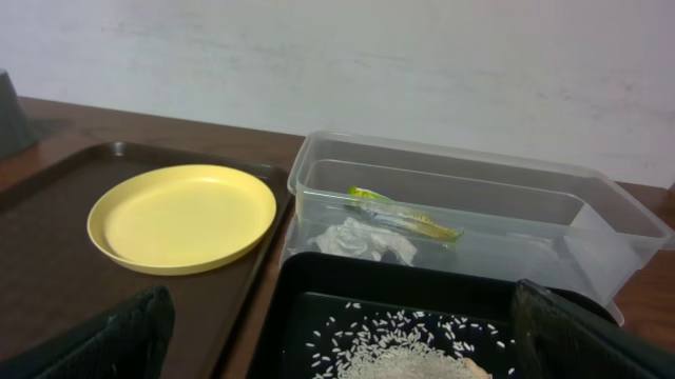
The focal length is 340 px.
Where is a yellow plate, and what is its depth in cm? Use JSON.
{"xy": [184, 217], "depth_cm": 37.8}
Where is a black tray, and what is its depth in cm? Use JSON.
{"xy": [324, 280], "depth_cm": 30.5}
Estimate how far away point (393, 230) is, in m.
0.319
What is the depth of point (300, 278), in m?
0.302
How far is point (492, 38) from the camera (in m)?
0.502
